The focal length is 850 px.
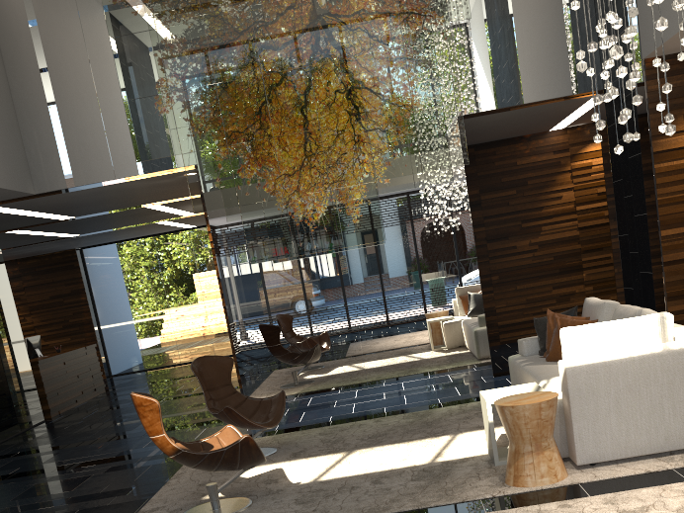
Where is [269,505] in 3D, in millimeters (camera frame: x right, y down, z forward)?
(-496, 1660, 5573)

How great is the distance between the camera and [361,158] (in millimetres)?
8606

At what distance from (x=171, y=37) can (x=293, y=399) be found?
3835 mm

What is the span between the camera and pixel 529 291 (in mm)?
12328

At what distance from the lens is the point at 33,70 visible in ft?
31.8

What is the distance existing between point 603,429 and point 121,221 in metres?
10.9

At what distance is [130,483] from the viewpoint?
710cm

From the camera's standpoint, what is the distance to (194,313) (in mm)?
18796

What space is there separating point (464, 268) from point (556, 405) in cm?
446

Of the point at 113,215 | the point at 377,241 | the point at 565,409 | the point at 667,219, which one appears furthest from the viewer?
the point at 113,215

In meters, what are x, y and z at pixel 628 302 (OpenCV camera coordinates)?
(3.10, 0.50, 9.28)

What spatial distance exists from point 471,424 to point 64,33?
5984 mm

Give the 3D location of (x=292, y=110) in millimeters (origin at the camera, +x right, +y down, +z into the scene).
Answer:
(-470, -1343, 8633)

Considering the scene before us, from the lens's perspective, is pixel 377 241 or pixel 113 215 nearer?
pixel 377 241

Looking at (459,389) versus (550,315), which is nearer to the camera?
(550,315)

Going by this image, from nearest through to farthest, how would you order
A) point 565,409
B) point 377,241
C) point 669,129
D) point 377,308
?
point 669,129, point 565,409, point 377,241, point 377,308

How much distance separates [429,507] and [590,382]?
49.2 inches

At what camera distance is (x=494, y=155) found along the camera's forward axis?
487 inches

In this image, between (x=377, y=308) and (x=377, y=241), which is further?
(x=377, y=308)

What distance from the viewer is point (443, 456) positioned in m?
6.13

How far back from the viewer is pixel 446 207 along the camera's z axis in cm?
948

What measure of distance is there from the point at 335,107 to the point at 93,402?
7788mm

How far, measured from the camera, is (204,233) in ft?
61.7
